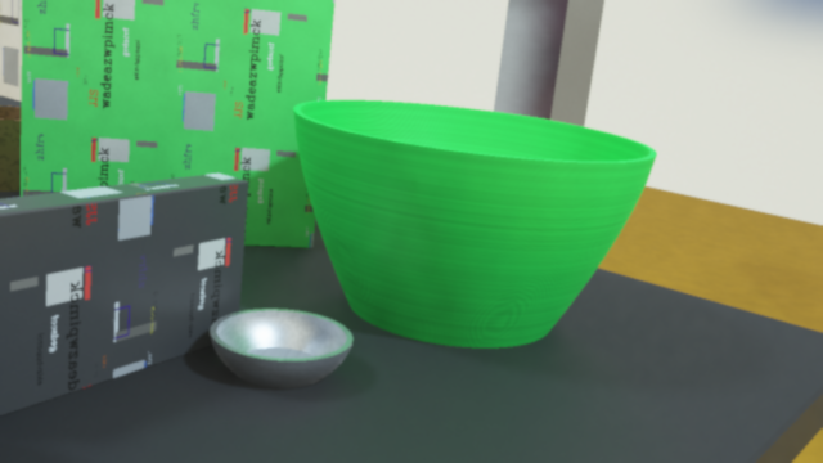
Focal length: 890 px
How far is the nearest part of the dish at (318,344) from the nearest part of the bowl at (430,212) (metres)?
0.034
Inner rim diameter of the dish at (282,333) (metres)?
0.056
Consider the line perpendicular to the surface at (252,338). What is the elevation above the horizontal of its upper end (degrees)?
39
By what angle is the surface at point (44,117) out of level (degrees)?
90
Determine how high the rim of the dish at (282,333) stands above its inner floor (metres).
0.015
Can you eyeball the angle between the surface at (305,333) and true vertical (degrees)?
33
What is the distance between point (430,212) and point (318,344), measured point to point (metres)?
0.080
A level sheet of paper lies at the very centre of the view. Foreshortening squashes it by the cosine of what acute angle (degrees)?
76
